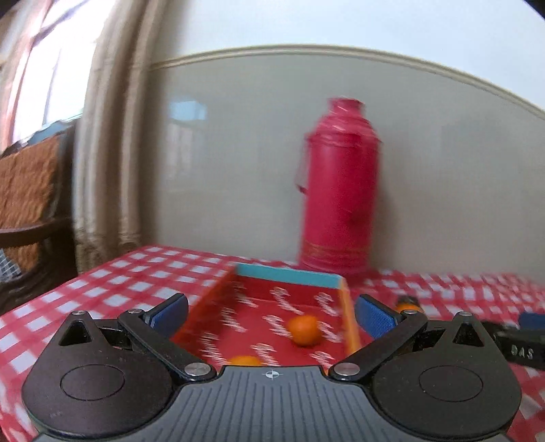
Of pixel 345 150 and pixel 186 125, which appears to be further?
pixel 186 125

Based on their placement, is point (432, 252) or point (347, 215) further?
point (432, 252)

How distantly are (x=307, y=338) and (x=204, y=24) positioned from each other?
0.86 meters

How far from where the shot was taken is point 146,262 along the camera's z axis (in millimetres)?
511

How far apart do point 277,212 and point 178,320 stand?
51.4 centimetres

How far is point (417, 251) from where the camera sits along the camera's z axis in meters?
0.57

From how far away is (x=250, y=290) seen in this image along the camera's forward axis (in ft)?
1.31

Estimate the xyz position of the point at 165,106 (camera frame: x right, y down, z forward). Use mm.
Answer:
(-309, -370, 622)

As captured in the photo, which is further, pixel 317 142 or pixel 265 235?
pixel 265 235

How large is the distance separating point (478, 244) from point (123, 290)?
82.9 centimetres

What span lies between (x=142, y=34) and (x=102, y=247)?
0.63 metres

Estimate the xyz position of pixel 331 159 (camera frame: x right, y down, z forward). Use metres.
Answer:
(0.103, -0.132, 0.423)

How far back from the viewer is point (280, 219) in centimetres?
61.9

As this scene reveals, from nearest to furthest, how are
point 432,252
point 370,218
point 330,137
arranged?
point 330,137 → point 370,218 → point 432,252

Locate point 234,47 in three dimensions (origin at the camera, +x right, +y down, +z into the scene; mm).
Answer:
(-103, -514, 553)

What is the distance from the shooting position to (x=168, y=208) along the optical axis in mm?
674

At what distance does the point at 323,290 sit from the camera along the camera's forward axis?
377mm

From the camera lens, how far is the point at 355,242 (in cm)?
44.6

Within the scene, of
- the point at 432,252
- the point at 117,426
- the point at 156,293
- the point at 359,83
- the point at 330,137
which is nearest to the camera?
the point at 117,426

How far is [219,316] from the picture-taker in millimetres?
331

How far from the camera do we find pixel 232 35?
556mm

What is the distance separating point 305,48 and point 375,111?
0.24 meters

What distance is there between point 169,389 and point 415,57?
2.541 ft
